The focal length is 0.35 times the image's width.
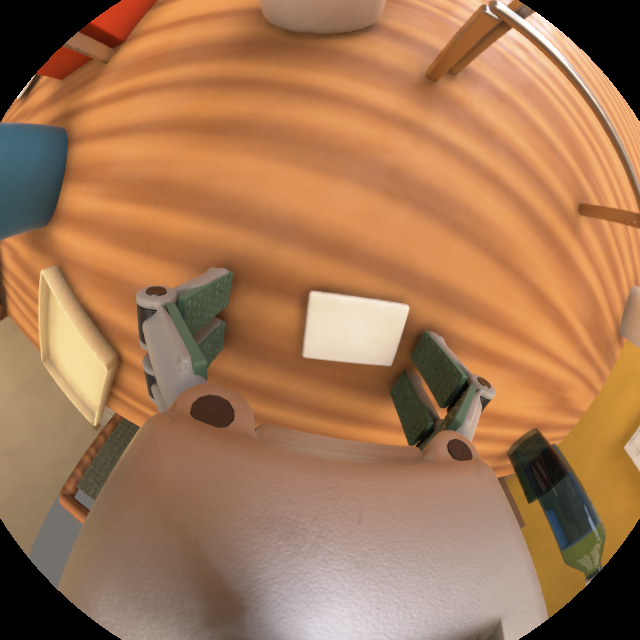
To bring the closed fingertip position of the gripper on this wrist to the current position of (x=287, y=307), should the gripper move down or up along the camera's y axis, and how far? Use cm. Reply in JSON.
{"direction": "up", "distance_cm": 1.9}

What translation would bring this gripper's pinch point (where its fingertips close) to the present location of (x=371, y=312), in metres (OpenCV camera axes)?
(0.026, -0.016, -0.012)

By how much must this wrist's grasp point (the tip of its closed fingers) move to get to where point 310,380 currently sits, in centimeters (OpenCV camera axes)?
(-0.7, 2.8, 1.7)

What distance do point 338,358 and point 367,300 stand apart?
0.124 feet

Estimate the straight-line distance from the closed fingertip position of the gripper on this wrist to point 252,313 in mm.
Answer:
43

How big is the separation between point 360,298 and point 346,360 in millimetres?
38

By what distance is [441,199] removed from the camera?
0.098m

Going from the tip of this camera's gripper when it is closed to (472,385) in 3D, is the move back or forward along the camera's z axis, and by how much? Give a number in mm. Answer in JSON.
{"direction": "back", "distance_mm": 51}

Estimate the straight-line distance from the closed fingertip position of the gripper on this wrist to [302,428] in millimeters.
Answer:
84

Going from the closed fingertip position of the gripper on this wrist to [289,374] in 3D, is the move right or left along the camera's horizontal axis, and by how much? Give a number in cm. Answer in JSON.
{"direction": "left", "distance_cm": 2.0}

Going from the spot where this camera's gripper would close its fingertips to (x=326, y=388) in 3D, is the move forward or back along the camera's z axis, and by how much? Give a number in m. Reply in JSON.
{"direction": "forward", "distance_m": 0.019}

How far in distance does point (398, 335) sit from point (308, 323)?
0.051 m

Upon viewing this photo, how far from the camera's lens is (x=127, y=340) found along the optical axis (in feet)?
0.452

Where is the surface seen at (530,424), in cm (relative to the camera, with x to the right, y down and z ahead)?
(27.6, 13.7, 18.3)

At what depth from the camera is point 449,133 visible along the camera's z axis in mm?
80

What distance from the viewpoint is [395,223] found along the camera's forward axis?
10.5 cm

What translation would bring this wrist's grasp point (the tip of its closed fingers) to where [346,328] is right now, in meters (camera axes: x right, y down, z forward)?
(0.014, -0.007, -0.008)

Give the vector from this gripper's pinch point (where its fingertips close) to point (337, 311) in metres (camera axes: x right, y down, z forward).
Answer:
(0.008, -0.016, -0.011)

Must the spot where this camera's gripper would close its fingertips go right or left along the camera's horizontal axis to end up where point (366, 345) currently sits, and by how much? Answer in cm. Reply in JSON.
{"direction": "right", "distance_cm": 2.5}

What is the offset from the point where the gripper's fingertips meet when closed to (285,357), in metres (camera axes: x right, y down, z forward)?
(-0.022, 0.011, 0.010)
